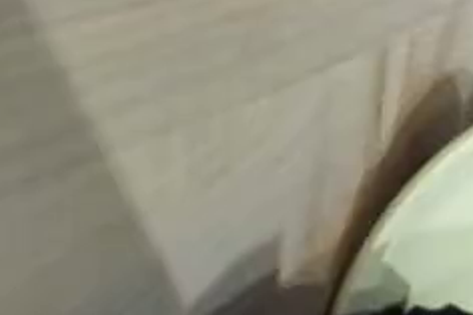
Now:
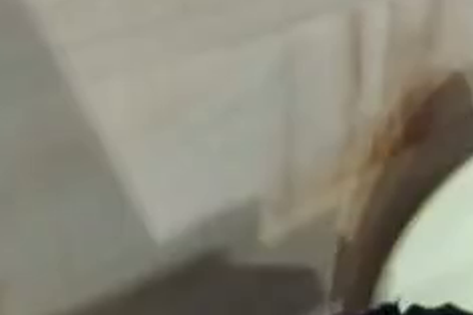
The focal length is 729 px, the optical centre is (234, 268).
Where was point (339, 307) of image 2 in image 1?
out of view
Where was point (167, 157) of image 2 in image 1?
[212, 213]
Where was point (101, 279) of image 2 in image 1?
out of view
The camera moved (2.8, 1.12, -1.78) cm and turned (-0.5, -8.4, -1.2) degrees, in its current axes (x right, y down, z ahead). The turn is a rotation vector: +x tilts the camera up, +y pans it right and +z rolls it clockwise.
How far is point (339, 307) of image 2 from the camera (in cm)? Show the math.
In image 1: out of view, so can't triangulate
Depth by eye ~ 22.5 cm
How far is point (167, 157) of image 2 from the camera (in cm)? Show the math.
In image 1: (212, 213)
Lens distortion: small
With the camera's turn undone = (212, 213) rotated by (0.5, 8.4, 1.2) degrees = (321, 207)
Disparity in x = 321 - 167 = 154 px
Pixels from centre = 321 - 234 = 87 px
Depth = (focal length * move right - pixels from centre * move ahead) / disparity = (729 * 2.8 - 87 * (-1.78)) / 154 = (2041.2 - (-154.86)) / 154 = 2196.06 / 154 = 14.3 cm
